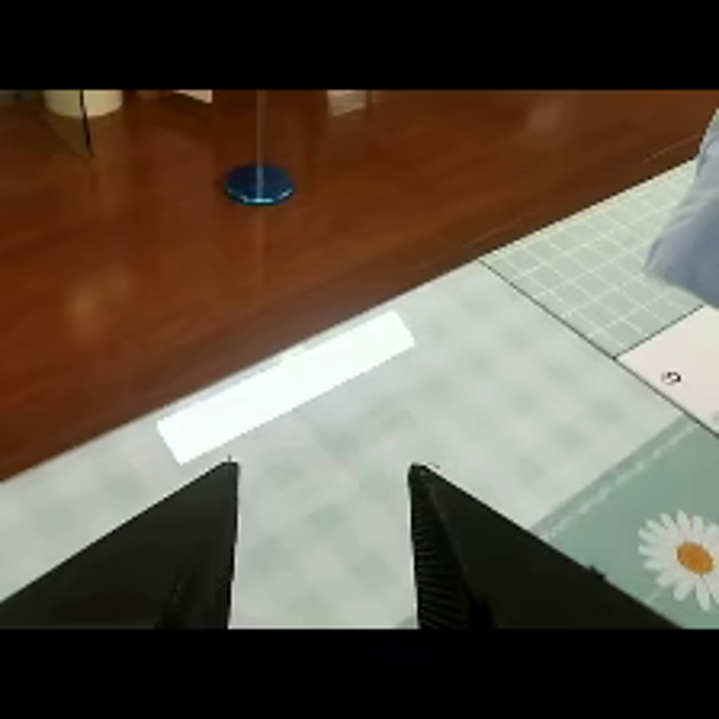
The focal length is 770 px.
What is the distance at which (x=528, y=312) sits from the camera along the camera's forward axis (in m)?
1.08

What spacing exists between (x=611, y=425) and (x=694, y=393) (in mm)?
145

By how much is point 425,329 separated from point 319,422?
8.78 inches

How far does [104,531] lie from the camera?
781mm

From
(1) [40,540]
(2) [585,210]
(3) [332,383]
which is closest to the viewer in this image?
(1) [40,540]

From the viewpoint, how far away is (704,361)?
3.426ft

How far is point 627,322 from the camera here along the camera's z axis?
108.4 centimetres

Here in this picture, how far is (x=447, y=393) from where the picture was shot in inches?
37.68

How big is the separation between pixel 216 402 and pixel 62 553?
0.24 meters

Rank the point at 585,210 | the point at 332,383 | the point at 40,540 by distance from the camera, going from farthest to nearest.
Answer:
1. the point at 585,210
2. the point at 332,383
3. the point at 40,540

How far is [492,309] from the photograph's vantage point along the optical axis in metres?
1.07

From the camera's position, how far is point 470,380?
38.41 inches

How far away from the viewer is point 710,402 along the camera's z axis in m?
0.99

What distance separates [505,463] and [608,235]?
0.52m

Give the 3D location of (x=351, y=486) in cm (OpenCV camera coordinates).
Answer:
(1.8, 12.6, 84.5)

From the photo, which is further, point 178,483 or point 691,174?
point 691,174

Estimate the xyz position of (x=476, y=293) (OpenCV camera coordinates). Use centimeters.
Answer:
(20.1, -11.1, 109.7)

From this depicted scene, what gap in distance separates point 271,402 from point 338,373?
0.10m

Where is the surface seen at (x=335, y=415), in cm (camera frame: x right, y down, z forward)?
(0.1, 5.2, 91.3)

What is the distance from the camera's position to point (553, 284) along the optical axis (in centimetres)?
112.9

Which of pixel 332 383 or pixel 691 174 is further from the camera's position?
pixel 691 174

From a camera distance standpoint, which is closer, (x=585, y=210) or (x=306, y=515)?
(x=306, y=515)

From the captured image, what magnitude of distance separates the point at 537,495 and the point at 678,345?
0.36 m
